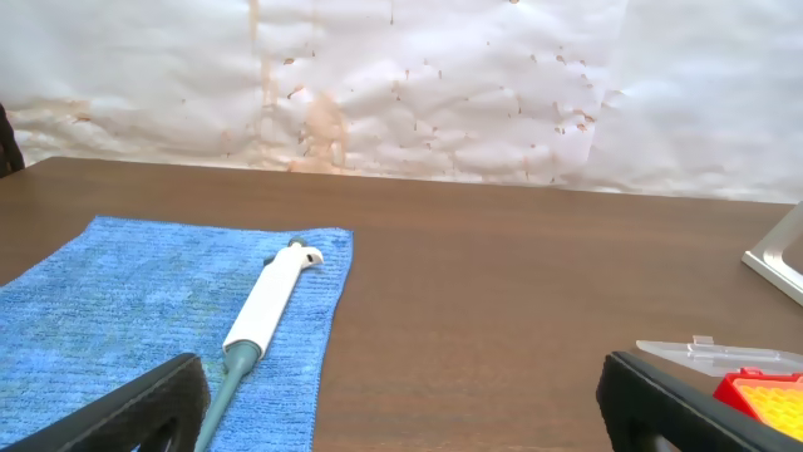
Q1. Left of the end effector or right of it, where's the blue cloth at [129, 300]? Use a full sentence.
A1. To center on the blue cloth at [129, 300], the arm must translate left.

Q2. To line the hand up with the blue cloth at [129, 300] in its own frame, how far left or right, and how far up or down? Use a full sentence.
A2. To line the gripper up with the blue cloth at [129, 300] in its own frame, it should move 24.2 cm left and 13.9 cm down.

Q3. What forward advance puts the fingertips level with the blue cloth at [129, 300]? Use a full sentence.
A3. The gripper's remaining advance to be level with the blue cloth at [129, 300] is 19.9 cm.

